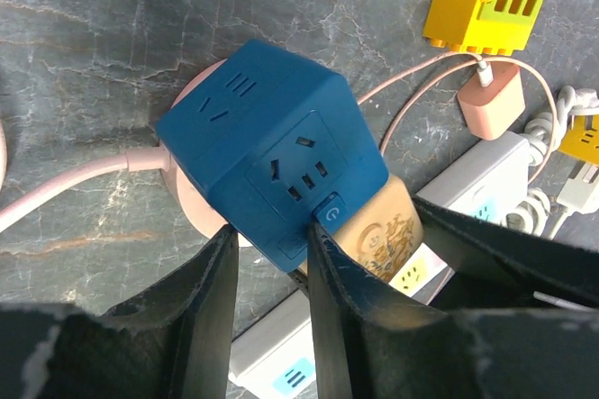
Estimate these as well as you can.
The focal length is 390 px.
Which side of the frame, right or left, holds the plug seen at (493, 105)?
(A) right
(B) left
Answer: (A)
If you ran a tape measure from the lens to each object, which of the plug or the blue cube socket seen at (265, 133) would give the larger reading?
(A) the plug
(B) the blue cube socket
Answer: (A)
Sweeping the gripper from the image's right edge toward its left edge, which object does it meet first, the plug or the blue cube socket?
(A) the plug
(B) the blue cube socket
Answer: (A)
